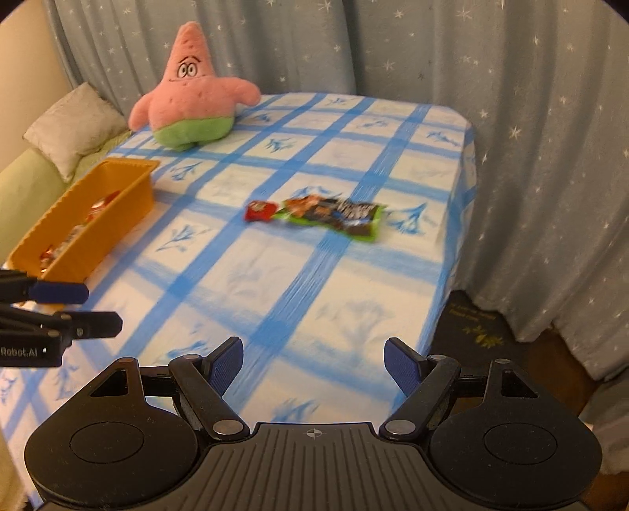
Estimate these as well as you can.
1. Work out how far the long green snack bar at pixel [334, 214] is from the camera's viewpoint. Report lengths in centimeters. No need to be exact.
About 28 cm.
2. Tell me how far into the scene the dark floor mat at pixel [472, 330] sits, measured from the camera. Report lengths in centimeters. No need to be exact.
Roughly 94 cm from the viewpoint.
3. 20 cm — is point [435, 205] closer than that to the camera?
Nope
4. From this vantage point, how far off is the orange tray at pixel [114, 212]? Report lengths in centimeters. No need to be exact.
31 cm, roughly.
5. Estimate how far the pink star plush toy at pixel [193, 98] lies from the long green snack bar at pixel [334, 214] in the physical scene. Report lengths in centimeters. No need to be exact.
Close to 34 cm.
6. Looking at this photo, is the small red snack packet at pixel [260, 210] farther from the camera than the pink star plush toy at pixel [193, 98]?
Nope
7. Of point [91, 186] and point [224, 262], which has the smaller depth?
Point [224, 262] is in front.
